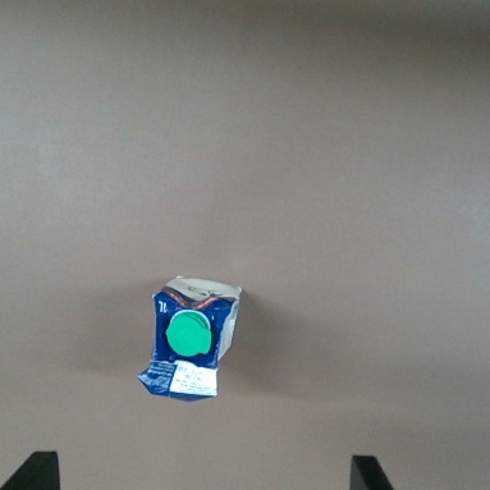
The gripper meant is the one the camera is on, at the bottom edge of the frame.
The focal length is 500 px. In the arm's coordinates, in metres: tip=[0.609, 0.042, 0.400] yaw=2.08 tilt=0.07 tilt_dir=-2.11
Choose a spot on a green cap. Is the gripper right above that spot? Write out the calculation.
Green cap: at (189, 329)
Spot straight below the gripper: (241, 319)
Offset right in the picture ~ -0.032 m
Offset up in the picture ~ 0.018 m (measured in the arm's xy plane; from this camera angle, the point appears below the landing spot)
Picture right, in the arm's axes = (cos(yaw), sin(yaw)) = (cos(2.08), sin(2.08)) = (-0.487, 0.873)
Picture up, in the arm's axes = (-sin(yaw), cos(yaw)) = (-0.873, -0.487)
Move = offset right * picture right + offset up * picture up = -0.032 * (-0.487, 0.873) + 0.018 * (-0.873, -0.487) = (0.000, -0.037) m
Target = tip + move = (0.609, 0.042) + (0.000, -0.037) = (0.609, 0.005) m
Length of the move = sqrt(0.000**2 + (-0.037)**2) = 0.037 m
Lined up (within 0.02 m)? 0.037 >= 0.02, so no
